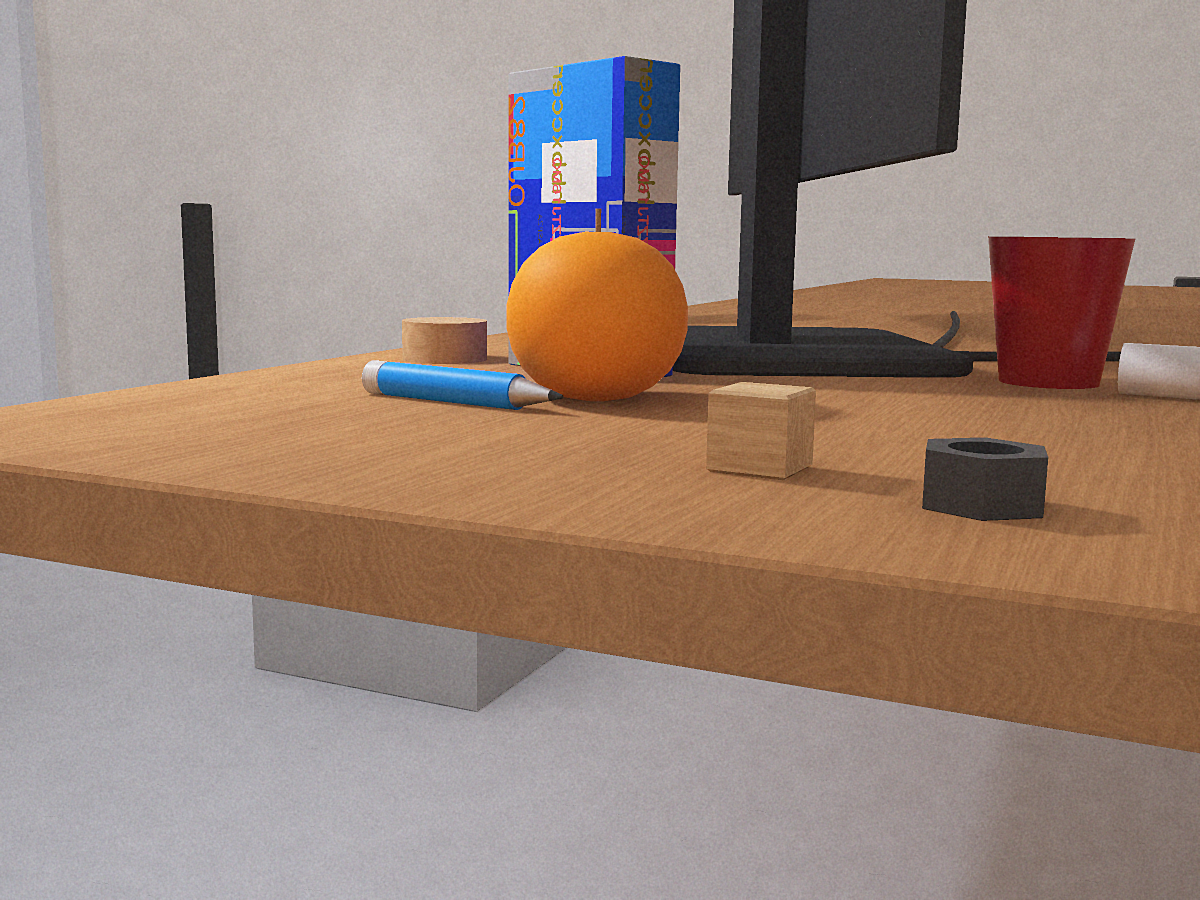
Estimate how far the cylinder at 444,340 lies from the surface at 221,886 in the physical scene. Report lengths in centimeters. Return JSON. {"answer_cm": 88.6}
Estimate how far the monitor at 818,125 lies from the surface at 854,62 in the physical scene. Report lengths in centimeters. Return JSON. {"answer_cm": 8.1}
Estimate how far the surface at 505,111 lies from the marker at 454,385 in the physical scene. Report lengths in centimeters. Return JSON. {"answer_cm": 284.1}
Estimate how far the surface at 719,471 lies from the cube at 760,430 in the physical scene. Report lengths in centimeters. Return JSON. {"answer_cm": 2.0}
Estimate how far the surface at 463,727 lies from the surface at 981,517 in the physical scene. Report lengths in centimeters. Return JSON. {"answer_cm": 148.8}
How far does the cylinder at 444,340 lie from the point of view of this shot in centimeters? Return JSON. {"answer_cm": 67.8}
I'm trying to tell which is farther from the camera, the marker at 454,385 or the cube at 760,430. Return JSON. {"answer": "marker"}
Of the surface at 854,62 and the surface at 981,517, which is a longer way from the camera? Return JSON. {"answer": "surface at 854,62"}
